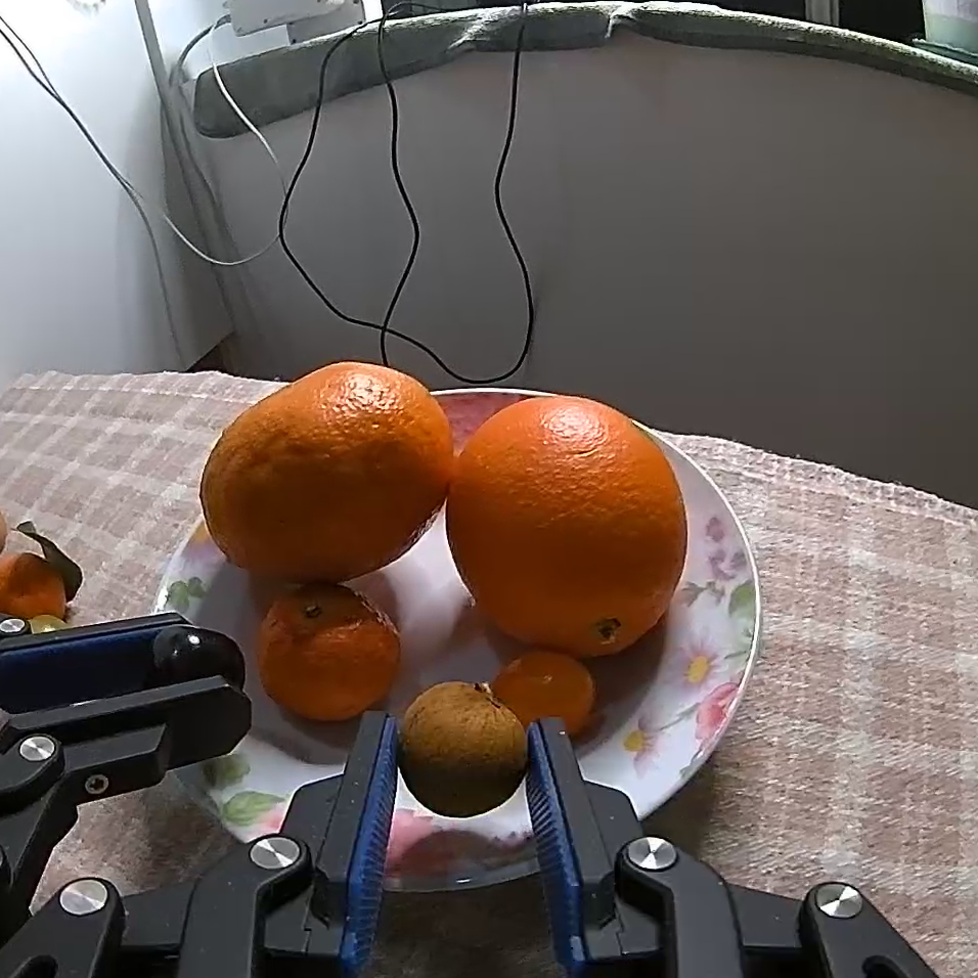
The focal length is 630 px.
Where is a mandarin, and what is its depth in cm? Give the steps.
Location: (328, 651)
Edge pixels: (328, 584), (328, 722)
Span in the image = 722 - 584 = 138 px
Physical span: about 3.7 cm
Distance = focal length * physical span / span in the image = 630 * 3.7 / 138 = 16.9 cm
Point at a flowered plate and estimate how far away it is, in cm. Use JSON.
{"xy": [716, 645], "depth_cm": 15.0}
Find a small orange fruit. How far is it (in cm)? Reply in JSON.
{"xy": [546, 691], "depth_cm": 14.9}
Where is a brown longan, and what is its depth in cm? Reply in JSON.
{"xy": [463, 761], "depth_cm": 11.1}
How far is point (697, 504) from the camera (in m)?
0.181
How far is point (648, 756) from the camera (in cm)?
13.4
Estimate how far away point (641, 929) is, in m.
0.068
